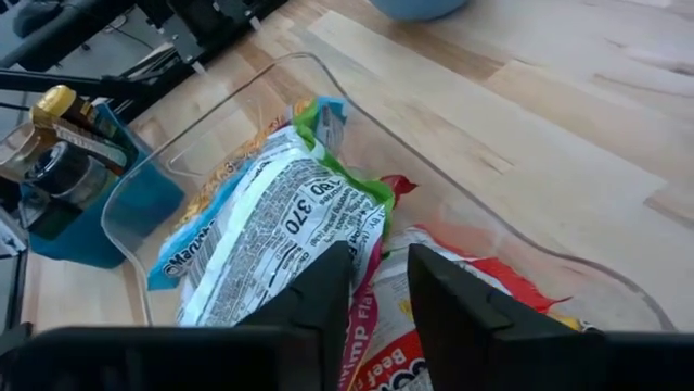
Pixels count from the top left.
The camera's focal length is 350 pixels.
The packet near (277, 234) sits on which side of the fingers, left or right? left
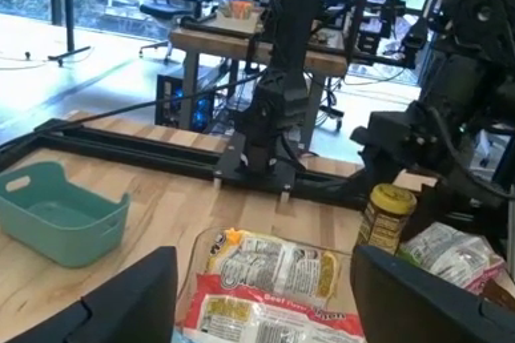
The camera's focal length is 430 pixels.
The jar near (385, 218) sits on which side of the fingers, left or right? right
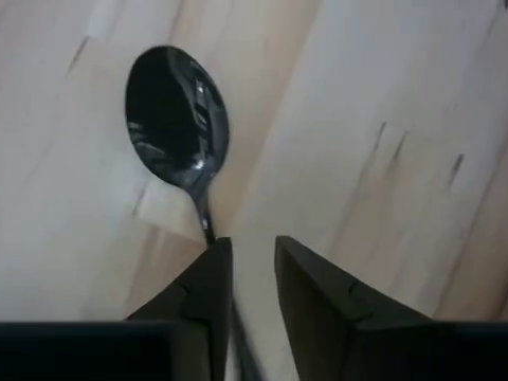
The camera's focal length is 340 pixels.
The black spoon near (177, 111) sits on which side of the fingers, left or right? left
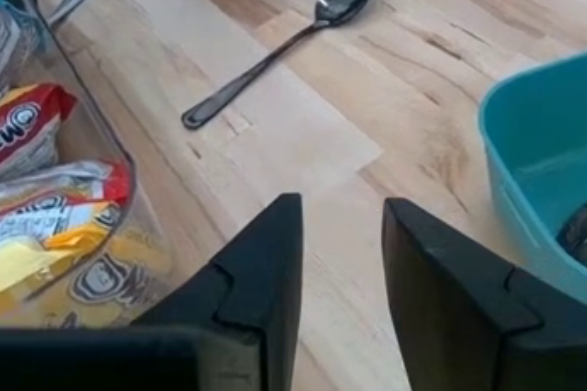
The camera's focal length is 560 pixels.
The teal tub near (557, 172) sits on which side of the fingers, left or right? right
